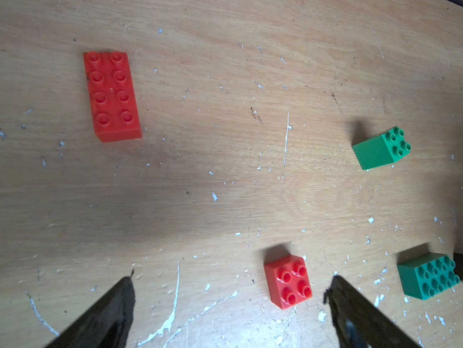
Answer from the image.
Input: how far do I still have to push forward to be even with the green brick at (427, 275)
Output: The green brick at (427, 275): 93 millimeters.
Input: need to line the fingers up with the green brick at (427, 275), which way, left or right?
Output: Right for the green brick at (427, 275).
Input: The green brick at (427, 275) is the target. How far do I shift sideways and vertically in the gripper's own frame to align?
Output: Go 223 millimeters to the right and 115 millimeters down.
